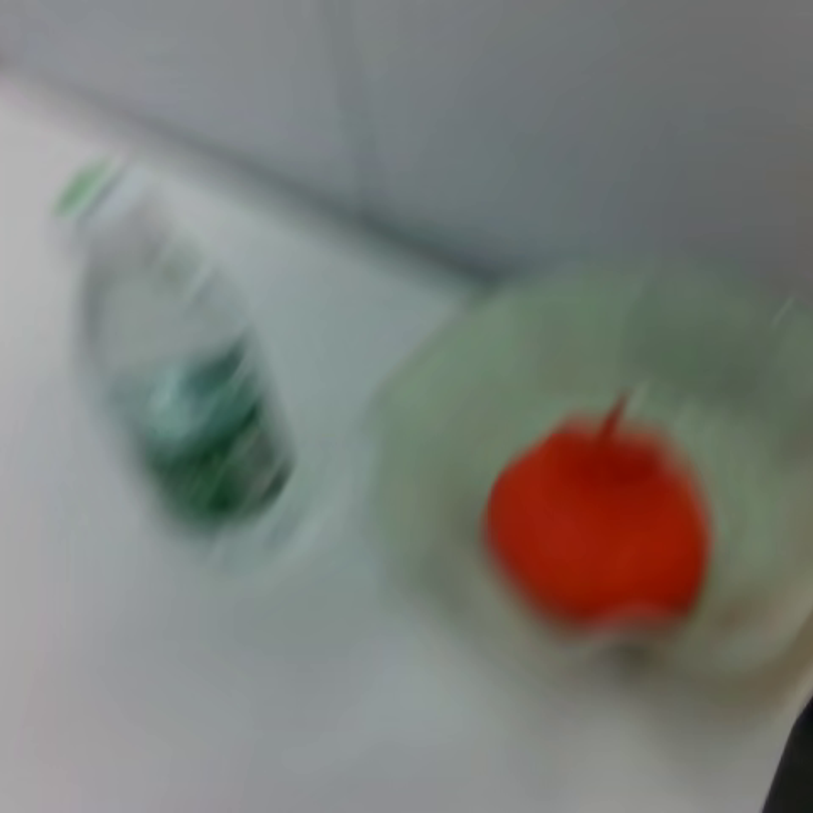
What's the minimum gripper opening that fits around the orange? Give it in centimetres. Reply in plain English.
The orange is approximately 7.6 cm in width.

how far apart the orange at pixel [602, 524] and the tabletop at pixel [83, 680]
Give it in centimetres. Reply in plain English.
In the real scene, the orange and the tabletop are separated by 21.0 cm, point to point.

closer one? the orange / the pale green plate
Reply in plain English.
Depth-wise, of the orange and the pale green plate, the nearer is the orange.

